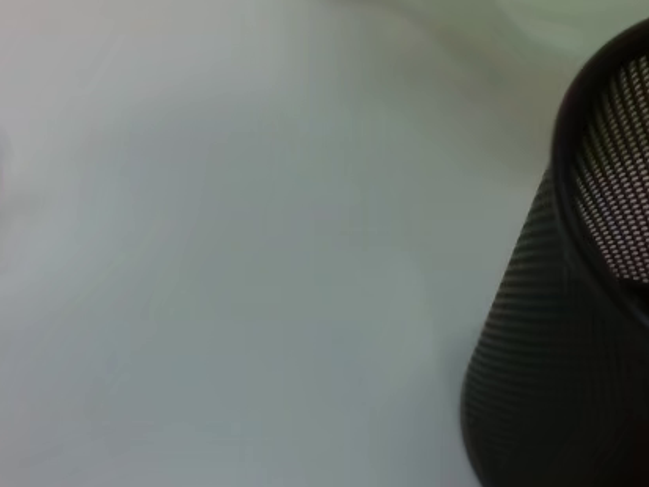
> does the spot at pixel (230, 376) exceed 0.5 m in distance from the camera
No.
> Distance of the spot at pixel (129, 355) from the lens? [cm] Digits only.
25.1
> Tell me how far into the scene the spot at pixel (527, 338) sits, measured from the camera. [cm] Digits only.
18.7
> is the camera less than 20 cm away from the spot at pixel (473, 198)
No.
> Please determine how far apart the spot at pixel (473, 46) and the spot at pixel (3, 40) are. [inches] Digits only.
5.9
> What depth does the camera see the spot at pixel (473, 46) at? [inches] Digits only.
12.5
